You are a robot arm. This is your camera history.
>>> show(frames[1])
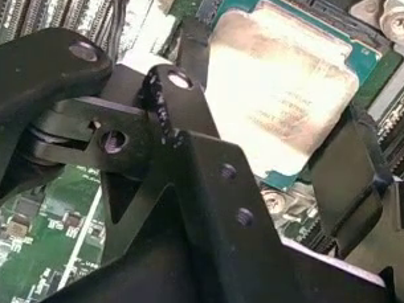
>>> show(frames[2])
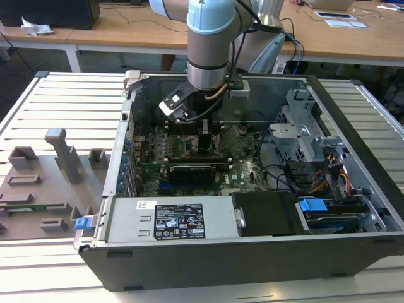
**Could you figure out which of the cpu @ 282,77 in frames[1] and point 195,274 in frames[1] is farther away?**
The cpu @ 282,77 in frames[1] is further.

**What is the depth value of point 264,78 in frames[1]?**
I'd estimate 14.0 cm.

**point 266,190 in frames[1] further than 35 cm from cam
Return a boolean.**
false

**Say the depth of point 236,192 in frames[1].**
I'd estimate 8.3 cm.

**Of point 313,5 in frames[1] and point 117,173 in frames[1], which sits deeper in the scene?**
It would be point 313,5 in frames[1].

